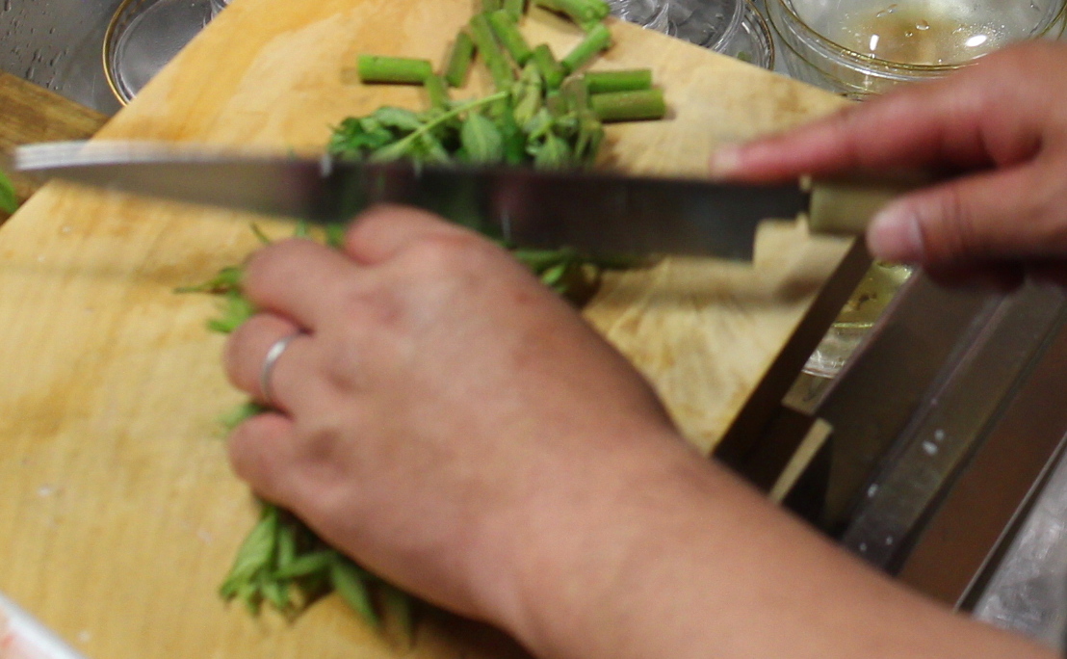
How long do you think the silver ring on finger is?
2.0cm
